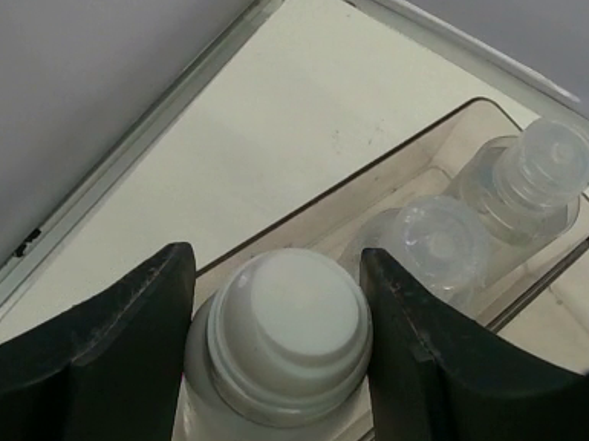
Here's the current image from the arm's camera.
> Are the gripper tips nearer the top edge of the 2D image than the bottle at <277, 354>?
yes
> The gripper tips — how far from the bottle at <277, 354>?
45 mm
